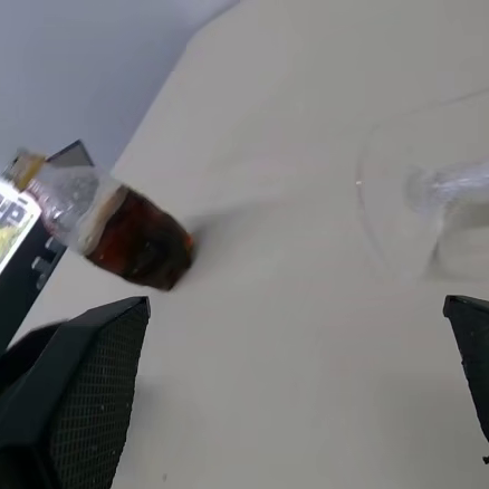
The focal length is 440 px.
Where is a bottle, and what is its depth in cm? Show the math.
Position in the image: (95, 214)
Edge pixels: (10, 165), (186, 270)
Apparent span = √((186 − 10)² + (270 − 165)²) = 205 px
Actual span ≈ 15.0 cm
Depth = focal length × actual span ÷ apparent span = 440 × 15.0 ÷ 205 = 32.2 cm
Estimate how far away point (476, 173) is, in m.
0.19
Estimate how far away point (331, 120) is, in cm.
33.4
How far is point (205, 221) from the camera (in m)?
0.40
